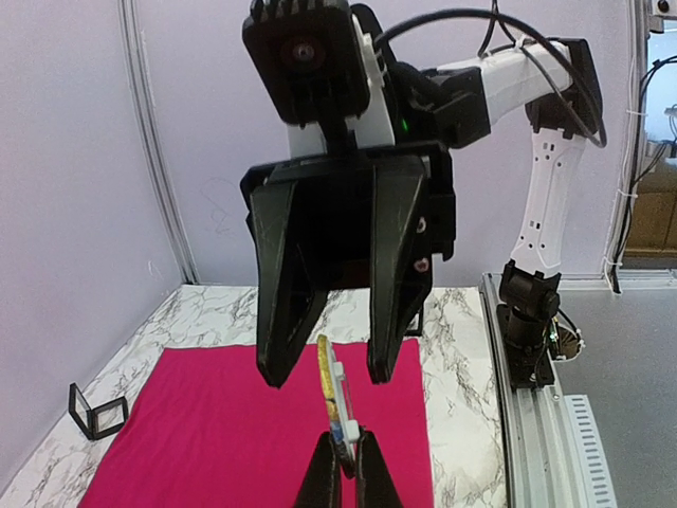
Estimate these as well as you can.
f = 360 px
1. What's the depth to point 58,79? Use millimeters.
around 463 mm
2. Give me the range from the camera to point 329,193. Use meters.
around 0.15 m
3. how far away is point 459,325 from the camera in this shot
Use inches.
around 23 in
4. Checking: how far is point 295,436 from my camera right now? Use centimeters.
around 43 cm
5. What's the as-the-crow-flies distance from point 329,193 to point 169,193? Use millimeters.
around 778 mm
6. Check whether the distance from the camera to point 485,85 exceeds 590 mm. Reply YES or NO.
NO
